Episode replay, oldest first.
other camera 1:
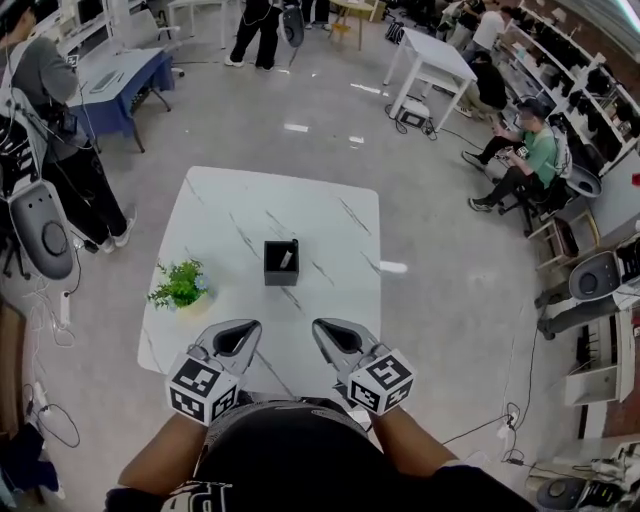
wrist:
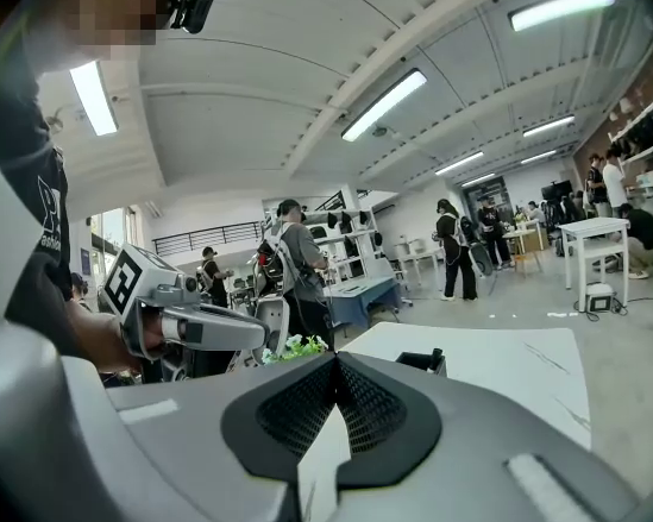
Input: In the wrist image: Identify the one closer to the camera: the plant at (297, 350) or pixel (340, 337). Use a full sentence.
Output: Comparing how far the plant at (297, 350) and pixel (340, 337) are from the camera, the nearer is the plant at (297, 350).
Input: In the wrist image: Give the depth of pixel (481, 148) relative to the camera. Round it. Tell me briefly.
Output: The range from the camera to pixel (481, 148) is 317 centimetres.
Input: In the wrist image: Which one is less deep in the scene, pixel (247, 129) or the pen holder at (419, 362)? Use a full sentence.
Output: Pixel (247, 129) and the pen holder at (419, 362) differ in depth, and the closer of them is the pen holder at (419, 362).
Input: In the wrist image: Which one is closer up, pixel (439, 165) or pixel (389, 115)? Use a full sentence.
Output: Between pixel (439, 165) and pixel (389, 115), the one that comes first in depth is pixel (389, 115).
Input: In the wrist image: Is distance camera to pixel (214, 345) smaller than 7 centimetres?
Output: No.
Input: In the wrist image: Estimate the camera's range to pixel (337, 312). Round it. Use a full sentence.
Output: Relative to the camera, pixel (337, 312) sits at a depth of 214 centimetres.
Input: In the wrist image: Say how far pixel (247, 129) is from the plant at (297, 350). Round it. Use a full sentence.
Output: The plant at (297, 350) lies at a distance from pixel (247, 129) of about 254 centimetres.
